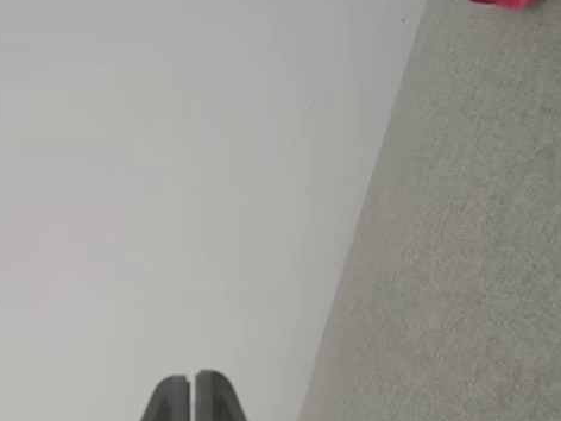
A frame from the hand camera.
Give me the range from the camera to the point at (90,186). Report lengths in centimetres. 57.0
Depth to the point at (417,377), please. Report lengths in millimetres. 288
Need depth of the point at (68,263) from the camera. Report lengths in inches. 22.8
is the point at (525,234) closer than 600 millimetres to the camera yes
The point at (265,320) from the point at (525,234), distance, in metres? 0.445
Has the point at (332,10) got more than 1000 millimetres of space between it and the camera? no
